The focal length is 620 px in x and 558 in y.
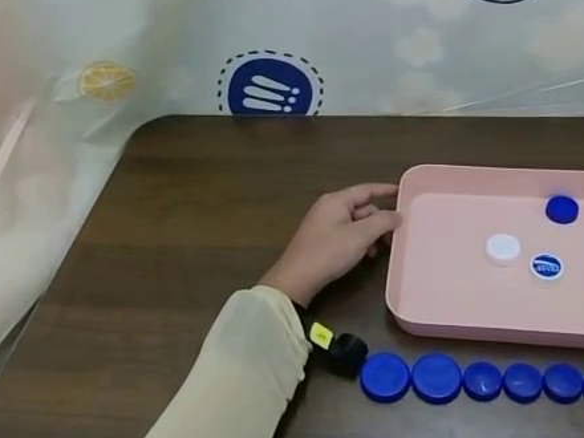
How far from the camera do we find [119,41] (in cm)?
61.8

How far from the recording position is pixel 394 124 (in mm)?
727

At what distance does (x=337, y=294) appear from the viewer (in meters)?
0.562

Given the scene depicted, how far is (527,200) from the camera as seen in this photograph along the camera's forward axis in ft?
1.944

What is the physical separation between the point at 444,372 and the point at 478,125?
1.097 ft

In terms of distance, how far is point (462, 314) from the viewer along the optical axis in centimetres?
52.1

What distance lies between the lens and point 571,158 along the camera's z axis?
2.050ft

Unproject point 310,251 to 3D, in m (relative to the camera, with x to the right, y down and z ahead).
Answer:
(0.017, 0.029, 0.526)

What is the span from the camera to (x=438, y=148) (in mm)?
670

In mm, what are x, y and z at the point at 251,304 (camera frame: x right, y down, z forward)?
(-29, 70, 493)

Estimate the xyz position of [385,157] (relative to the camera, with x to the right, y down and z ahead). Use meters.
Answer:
(0.103, -0.075, 0.677)

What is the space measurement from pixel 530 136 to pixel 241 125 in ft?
1.138

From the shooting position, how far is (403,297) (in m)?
0.545

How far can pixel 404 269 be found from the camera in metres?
0.571

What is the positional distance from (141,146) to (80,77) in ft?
0.464

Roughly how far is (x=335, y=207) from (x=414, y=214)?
101 mm

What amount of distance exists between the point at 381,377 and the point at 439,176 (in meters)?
0.232
